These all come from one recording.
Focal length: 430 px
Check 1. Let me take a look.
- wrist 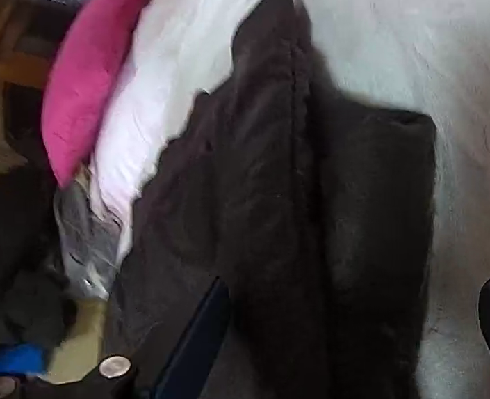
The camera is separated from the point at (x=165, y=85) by sixty-three centimetres.
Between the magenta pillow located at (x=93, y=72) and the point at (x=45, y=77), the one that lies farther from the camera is the point at (x=45, y=77).
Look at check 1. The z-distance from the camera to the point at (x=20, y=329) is eighty-five centimetres.
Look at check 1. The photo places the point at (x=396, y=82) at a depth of seventeen centimetres.
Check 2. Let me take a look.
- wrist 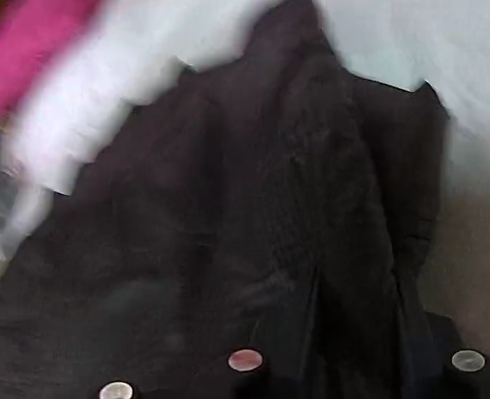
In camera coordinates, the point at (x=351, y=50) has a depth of twenty-three centimetres.
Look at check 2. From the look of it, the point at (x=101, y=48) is sixty-two centimetres from the camera.
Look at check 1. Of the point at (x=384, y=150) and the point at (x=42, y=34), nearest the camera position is the point at (x=384, y=150).
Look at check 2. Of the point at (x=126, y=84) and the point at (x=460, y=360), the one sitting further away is the point at (x=126, y=84).
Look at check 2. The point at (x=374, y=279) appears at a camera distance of eleven centimetres.
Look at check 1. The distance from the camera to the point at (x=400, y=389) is thirteen centimetres.
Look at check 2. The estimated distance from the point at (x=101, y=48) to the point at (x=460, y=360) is sixty-seven centimetres.
